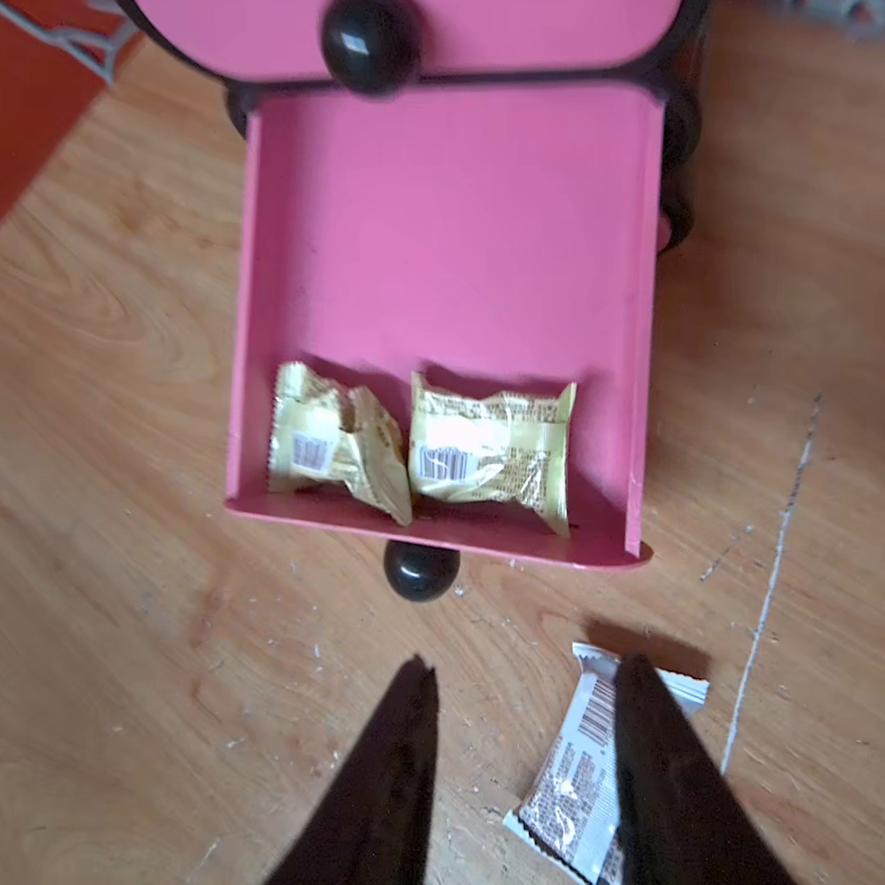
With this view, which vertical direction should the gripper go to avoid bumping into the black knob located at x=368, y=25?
down
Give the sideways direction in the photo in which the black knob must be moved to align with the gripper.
right
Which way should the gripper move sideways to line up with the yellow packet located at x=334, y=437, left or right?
left
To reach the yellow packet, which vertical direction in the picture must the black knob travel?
down
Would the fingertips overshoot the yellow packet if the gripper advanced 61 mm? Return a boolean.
false
